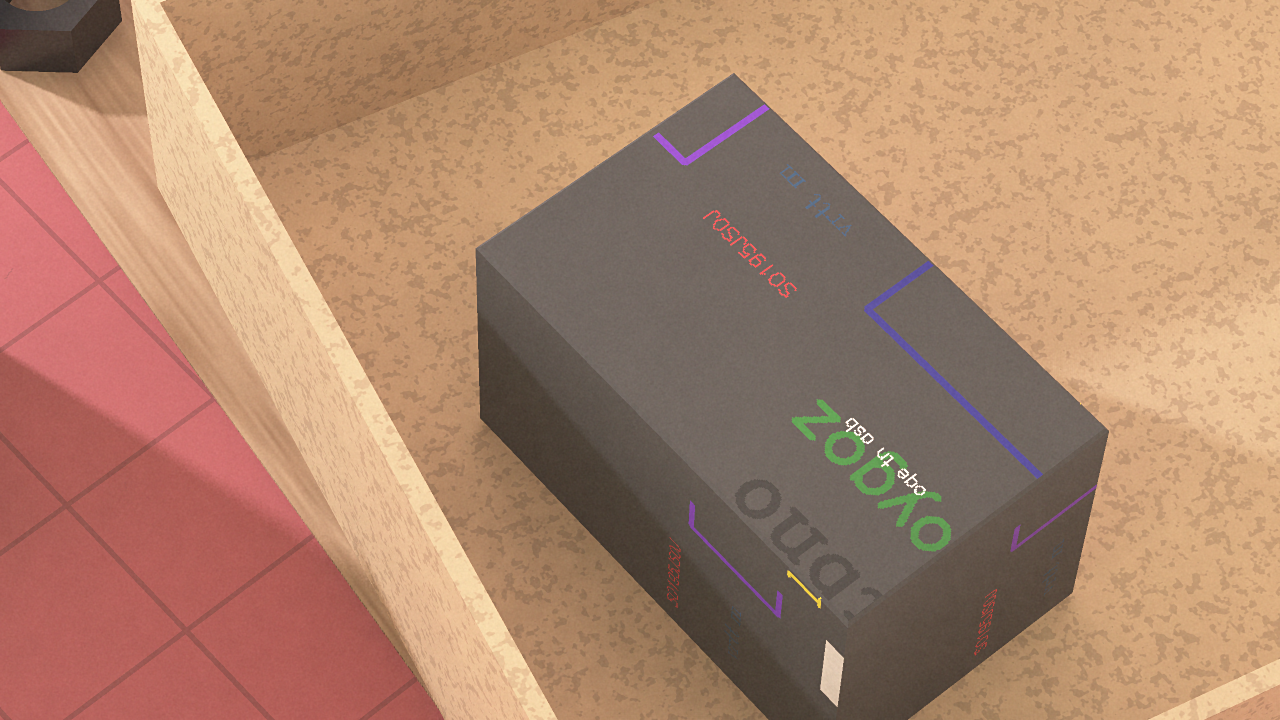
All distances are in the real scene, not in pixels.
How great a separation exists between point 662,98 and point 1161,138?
0.393 feet

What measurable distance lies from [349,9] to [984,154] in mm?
156

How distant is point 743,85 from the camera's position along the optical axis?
0.884 meters

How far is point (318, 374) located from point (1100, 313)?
0.631 ft

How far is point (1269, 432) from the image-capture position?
0.923 m

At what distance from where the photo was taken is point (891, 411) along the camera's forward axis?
2.757 feet

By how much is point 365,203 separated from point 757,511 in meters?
0.168

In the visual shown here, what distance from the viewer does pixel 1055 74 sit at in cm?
97.6

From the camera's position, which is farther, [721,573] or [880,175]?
[880,175]

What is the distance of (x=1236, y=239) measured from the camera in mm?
951

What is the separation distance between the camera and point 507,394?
2.941 feet

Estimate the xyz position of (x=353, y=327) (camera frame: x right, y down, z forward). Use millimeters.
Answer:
(-66, -8, 933)

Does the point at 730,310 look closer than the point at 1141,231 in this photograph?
Yes

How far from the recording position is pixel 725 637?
87.3cm

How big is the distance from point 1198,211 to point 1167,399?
0.053m

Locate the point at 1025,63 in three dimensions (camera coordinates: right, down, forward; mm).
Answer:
(93, -72, 977)

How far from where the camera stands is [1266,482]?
0.916 m

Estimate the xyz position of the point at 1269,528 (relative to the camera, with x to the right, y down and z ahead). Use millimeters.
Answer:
(142, 38, 909)

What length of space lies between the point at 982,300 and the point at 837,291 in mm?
93

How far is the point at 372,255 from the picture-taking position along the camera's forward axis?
94.4 cm
